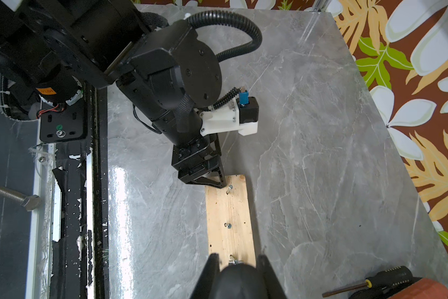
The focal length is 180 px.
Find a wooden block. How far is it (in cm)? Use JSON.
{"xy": [226, 206], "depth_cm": 32.7}
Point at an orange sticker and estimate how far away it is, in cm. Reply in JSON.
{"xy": [47, 91], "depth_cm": 32.1}
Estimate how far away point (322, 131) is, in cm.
46.9
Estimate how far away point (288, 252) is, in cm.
36.0
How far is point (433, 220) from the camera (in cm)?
46.4
